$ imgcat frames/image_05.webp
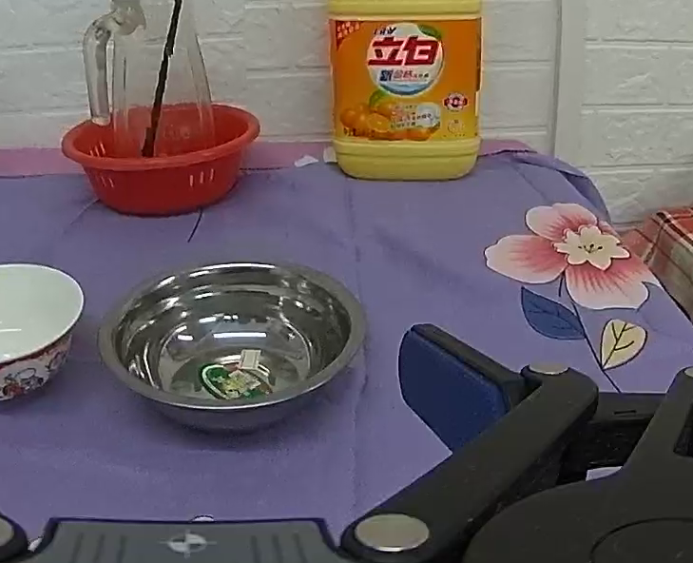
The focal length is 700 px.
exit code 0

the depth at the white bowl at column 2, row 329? 42.0 centimeters from the camera.
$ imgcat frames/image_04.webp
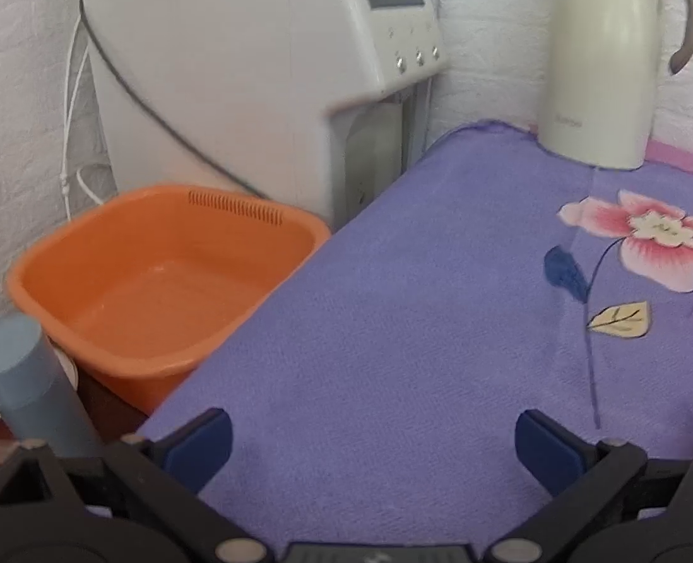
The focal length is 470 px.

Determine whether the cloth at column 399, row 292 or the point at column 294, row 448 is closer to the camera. The closer one is the point at column 294, row 448.
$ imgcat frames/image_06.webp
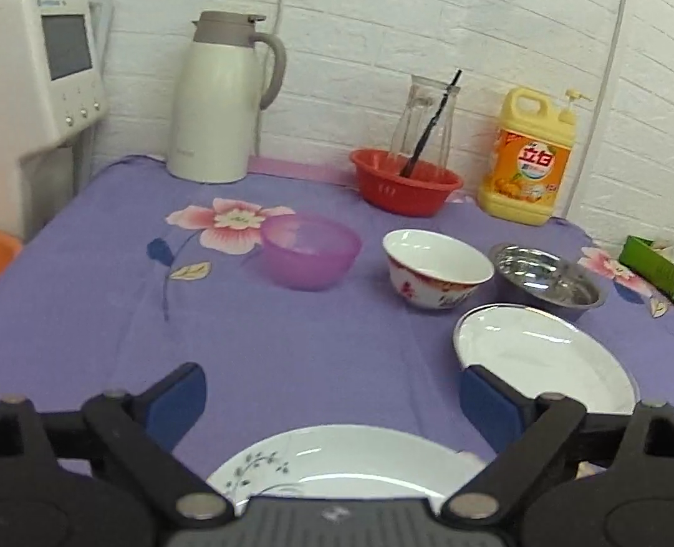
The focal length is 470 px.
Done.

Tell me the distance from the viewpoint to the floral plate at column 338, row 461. Roughly 24.1 centimeters.
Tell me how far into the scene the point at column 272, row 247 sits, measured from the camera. The camera is 42.1 centimeters from the point at column 272, row 247.
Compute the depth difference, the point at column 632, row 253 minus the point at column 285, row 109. Roughly 20.0 centimeters farther from the camera.
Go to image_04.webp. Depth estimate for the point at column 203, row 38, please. Close to 45.8 centimeters.
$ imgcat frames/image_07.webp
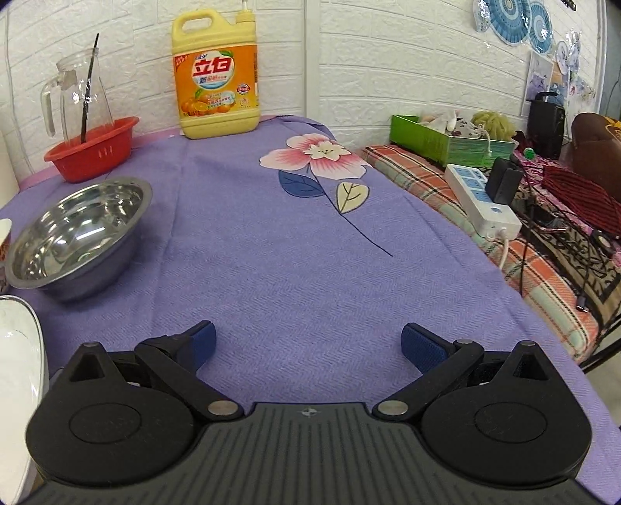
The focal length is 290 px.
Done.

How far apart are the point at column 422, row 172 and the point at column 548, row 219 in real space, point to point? Around 27.3 centimeters.
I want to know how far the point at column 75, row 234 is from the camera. Its depth is about 19.5 centimeters.
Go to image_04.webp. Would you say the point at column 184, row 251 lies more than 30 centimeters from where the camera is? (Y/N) Y.
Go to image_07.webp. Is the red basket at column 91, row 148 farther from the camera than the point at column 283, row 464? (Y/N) Y.
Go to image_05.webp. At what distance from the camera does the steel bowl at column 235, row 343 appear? 42.7 centimeters, roughly.
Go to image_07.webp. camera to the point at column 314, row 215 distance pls Roughly 24.1 centimeters from the viewpoint.
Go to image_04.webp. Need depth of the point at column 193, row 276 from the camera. 59.6 centimeters.
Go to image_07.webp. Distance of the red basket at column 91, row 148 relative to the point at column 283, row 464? Roughly 46.0 centimeters in a straight line.
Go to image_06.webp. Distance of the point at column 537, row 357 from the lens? That's 39.5 centimeters.
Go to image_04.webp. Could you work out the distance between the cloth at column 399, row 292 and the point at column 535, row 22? Somewhere around 46.6 centimeters.
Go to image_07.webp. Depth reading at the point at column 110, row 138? I'd estimate 33.2 centimeters.
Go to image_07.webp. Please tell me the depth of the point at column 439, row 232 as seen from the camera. I'd say 21.9 centimeters.
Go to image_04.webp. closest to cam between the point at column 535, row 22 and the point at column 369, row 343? The nearer one is the point at column 369, row 343.
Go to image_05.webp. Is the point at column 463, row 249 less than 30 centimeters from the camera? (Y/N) N.
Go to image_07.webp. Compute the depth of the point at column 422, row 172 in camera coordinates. Roughly 51.9 centimeters.
